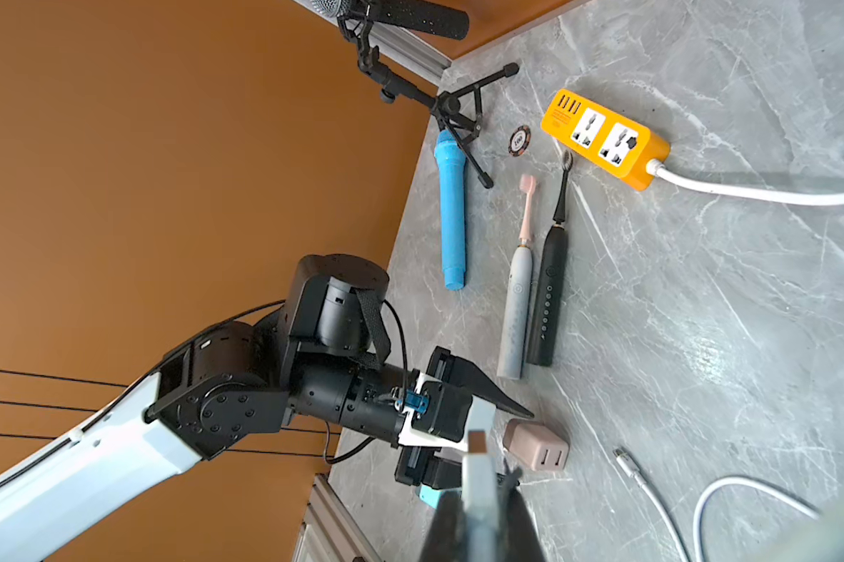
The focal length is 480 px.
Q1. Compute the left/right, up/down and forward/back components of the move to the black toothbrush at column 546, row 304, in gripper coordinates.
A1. 6.2 cm to the right, 18.1 cm down, 34.6 cm forward

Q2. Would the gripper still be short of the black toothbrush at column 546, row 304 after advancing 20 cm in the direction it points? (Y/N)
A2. Y

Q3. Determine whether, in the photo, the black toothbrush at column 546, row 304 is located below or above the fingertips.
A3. above

